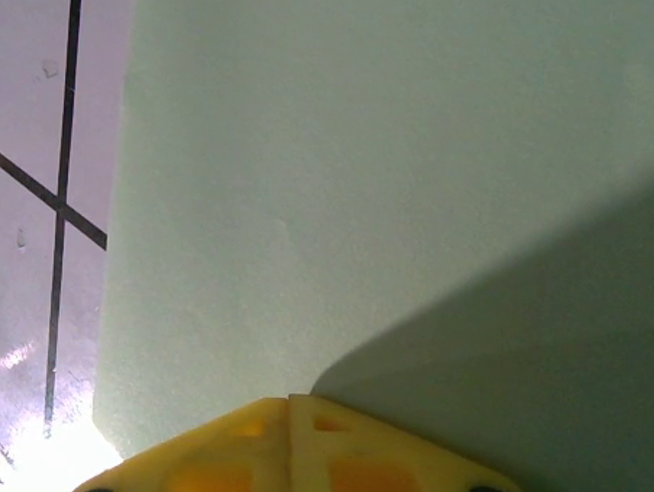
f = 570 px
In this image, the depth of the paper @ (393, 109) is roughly 0.07 m.
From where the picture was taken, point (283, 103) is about 0.08 m away.
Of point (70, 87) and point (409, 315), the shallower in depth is point (409, 315).
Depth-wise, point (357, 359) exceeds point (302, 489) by 0.02 m.
